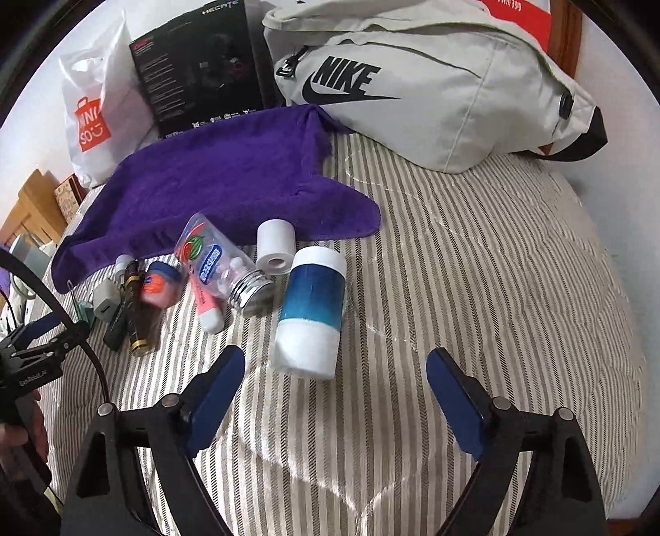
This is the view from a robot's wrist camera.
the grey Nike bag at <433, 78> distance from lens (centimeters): 16
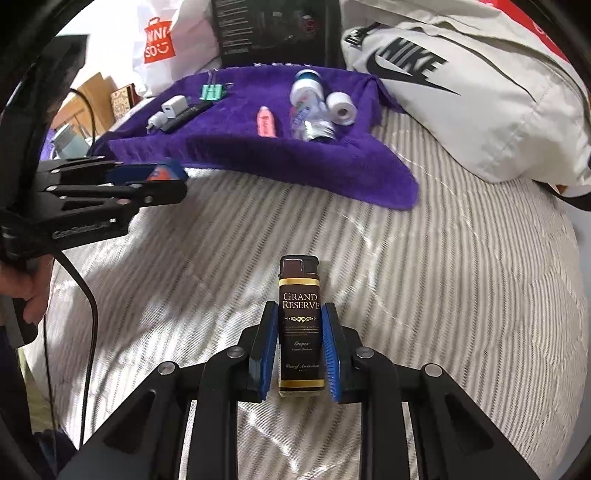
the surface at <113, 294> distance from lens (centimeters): 14
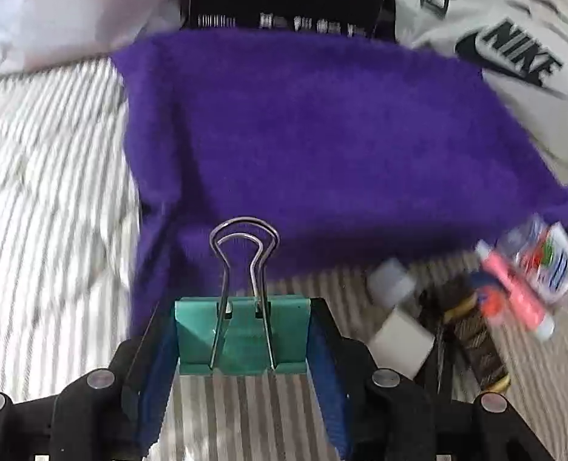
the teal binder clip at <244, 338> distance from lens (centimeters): 11
